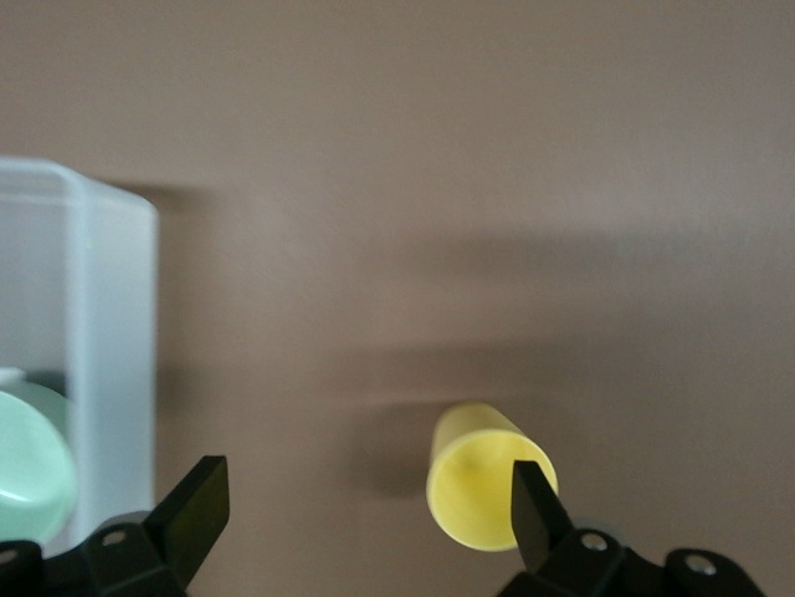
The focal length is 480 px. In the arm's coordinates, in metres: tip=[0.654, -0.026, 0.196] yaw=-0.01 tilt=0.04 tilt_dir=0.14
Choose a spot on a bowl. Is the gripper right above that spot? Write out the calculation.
Bowl: pixel (24, 467)
Spot straight below the gripper: (376, 366)
Gap right in the picture ≈ -0.263 m
Gap up in the picture ≈ -0.071 m
Picture right, in the arm's axes = (cos(yaw), sin(yaw)) = (cos(-0.01), sin(-0.01)) = (1.000, -0.010)
Picture up, in the arm's axes = (-sin(yaw), cos(yaw)) = (0.010, 1.000)
Move = gap right × picture right + gap up × picture up = -0.263 × (1.000, -0.010) + (-0.071) × (0.010, 1.000) = (-0.264, -0.068) m
Goal = tip + move = (0.654, -0.026) + (-0.264, -0.068) = (0.390, -0.094) m
Distance to move = √((-0.264)² + (-0.068)²) = 0.273 m
Lined up (within 0.02 m)? 0.273 ≥ 0.02, so no
